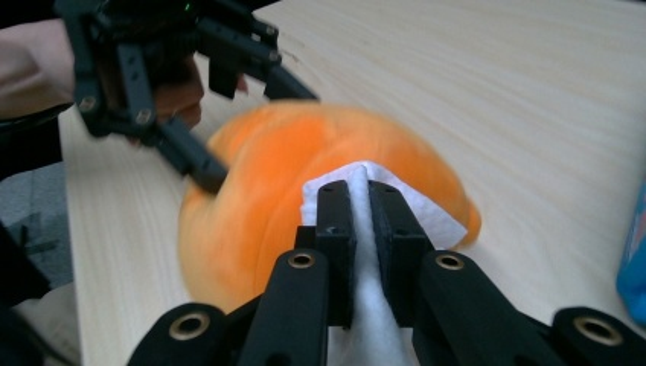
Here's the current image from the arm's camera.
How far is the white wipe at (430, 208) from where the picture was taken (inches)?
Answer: Maybe 4.6 in.
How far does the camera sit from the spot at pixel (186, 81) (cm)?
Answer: 20.9 cm, roughly.
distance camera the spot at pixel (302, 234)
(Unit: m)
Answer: That's 0.088 m.
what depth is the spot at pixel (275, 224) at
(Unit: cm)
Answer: It's 10.6 cm away.
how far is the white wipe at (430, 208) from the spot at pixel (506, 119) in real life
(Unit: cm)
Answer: 19.8 cm
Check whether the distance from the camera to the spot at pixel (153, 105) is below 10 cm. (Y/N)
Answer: N.
